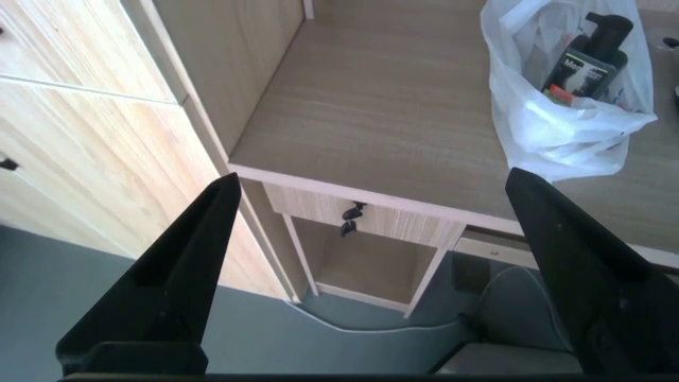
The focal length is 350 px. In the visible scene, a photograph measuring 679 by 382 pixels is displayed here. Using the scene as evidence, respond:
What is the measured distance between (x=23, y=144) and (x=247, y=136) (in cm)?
31.7

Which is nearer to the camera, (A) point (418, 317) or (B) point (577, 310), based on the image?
(B) point (577, 310)

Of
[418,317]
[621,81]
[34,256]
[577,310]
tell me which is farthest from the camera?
[34,256]

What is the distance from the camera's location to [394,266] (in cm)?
89.6

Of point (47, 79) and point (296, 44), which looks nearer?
point (47, 79)

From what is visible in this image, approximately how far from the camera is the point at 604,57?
36.0cm

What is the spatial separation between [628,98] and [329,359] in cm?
80.8

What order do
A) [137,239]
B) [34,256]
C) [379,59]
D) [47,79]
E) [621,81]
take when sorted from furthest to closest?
[34,256] → [137,239] → [379,59] → [621,81] → [47,79]

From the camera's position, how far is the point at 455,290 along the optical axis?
960 mm

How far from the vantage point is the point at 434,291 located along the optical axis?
96.0 cm

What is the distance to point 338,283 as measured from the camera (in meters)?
0.881

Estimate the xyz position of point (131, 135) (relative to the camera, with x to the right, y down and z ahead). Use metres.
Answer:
(-0.231, -0.067, 0.385)

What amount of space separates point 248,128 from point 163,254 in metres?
0.378

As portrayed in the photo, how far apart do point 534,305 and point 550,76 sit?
731 mm

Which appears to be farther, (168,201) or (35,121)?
(168,201)

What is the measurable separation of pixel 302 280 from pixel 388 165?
0.573m

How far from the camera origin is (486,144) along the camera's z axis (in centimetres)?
42.4

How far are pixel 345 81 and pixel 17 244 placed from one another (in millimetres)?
1239

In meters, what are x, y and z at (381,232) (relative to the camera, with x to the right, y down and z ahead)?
(0.059, 0.052, 0.491)

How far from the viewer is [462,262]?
999 millimetres

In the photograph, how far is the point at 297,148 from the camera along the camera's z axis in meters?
0.431

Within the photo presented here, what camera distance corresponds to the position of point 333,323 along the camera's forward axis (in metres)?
0.932

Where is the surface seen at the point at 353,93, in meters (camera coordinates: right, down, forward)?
(0.020, -0.138, 0.471)
